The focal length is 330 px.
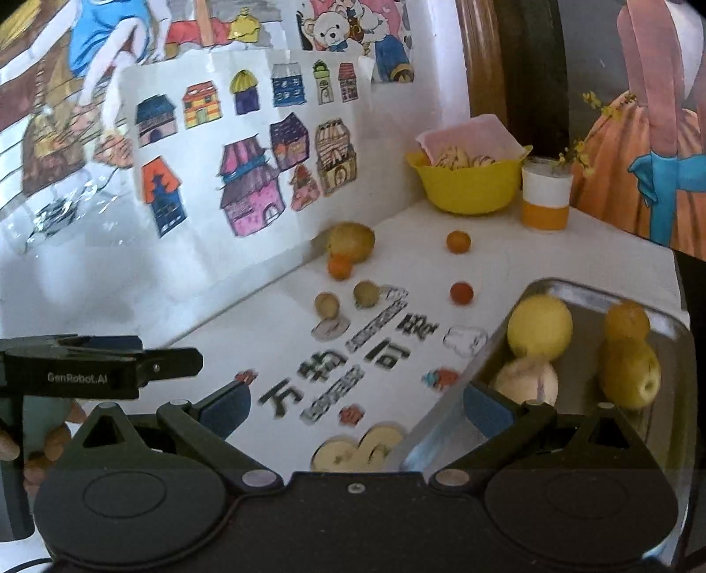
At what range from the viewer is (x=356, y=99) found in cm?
41.9

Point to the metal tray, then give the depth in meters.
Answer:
[587, 290], 0.293 meters

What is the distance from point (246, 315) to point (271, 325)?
4.2cm

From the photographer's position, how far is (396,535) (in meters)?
0.040

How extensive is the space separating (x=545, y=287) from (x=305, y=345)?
26.1cm

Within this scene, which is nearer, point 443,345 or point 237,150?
point 443,345

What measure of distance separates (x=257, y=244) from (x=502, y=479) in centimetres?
37.0

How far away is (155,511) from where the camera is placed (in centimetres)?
3.8

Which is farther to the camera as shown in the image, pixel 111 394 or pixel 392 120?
pixel 392 120

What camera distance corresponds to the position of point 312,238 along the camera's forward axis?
430 millimetres

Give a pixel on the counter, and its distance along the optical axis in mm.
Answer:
(274,325), 342 mm

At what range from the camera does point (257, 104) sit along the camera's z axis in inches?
12.00

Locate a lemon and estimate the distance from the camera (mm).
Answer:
(539, 325), 224 mm

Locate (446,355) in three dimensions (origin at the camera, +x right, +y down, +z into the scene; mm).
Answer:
(78, 45, 277)

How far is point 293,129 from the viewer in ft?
1.148

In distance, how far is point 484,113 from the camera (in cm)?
51.6

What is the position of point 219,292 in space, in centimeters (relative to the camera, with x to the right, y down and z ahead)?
(-16.3, -1.4, 36.9)

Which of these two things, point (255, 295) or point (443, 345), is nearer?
point (443, 345)

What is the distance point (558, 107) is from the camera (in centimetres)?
55.7

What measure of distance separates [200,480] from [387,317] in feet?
0.951
